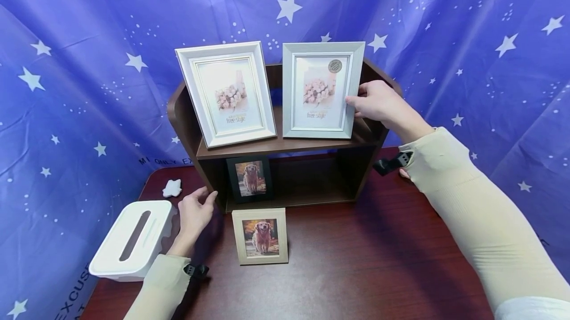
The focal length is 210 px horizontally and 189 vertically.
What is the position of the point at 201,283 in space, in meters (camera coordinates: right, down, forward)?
(-0.187, 0.315, 0.477)

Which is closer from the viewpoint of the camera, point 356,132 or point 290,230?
point 356,132

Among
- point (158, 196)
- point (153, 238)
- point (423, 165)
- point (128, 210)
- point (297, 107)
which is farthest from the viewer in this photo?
point (158, 196)

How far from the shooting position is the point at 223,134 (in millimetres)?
430

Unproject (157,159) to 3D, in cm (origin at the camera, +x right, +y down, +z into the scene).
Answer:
(-43.7, -0.4, 72.8)

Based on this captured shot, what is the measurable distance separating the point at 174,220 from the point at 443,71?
0.878 m

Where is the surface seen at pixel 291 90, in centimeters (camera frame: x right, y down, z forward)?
(1.9, -15.2, 40.7)

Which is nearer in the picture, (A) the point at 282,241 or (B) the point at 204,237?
(A) the point at 282,241

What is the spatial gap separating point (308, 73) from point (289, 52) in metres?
0.054

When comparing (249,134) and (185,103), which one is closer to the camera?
(185,103)

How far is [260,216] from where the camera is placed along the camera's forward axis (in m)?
0.461

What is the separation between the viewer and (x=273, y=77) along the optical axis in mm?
491

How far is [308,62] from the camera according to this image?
386 millimetres

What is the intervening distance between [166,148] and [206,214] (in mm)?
354

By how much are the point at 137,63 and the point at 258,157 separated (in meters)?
0.393

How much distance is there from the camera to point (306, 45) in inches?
14.62

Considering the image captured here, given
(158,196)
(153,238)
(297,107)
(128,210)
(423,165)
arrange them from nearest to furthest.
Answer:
(423,165), (297,107), (153,238), (128,210), (158,196)

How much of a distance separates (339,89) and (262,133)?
182 mm

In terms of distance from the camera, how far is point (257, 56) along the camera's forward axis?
1.265ft

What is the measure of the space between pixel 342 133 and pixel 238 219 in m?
0.307

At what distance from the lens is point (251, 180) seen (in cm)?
60.3

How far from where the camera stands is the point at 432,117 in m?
0.678

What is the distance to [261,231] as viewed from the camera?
1.560ft
